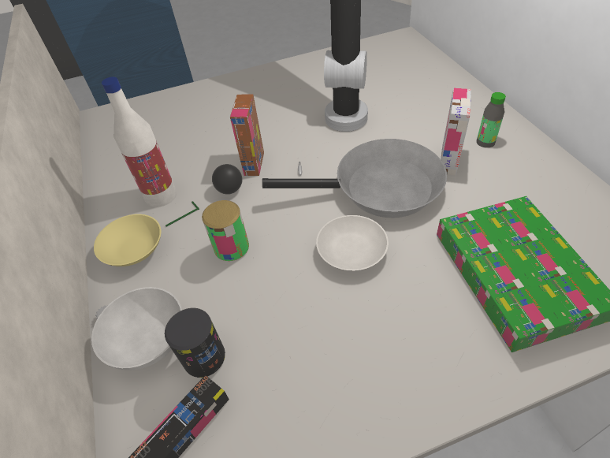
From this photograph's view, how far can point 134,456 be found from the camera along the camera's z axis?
0.648 meters

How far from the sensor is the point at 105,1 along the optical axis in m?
1.653

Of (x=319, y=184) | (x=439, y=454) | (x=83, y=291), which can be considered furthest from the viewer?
(x=439, y=454)

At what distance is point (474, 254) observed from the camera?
822 millimetres

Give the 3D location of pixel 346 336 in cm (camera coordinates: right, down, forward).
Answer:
(7.3, 19.0, 78.7)

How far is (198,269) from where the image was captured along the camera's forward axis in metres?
0.912

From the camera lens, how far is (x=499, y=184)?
1004 mm

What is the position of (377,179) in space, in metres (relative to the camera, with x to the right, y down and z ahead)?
(0.168, -0.116, 1.039)

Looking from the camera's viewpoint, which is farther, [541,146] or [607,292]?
[541,146]

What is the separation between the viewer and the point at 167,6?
1.737 metres

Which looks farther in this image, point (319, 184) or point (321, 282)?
point (319, 184)

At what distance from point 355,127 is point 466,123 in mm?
317

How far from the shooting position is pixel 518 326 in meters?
0.720

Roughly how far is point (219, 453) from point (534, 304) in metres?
0.560

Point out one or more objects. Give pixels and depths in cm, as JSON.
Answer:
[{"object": "can", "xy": [225, 230], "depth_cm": 84.5}, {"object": "box", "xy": [455, 129], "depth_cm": 94.3}, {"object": "bottle", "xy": [491, 121], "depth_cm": 103.2}]

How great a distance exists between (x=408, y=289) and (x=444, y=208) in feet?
0.758

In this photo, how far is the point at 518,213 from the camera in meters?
0.878

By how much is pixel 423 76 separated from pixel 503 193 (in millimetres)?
507
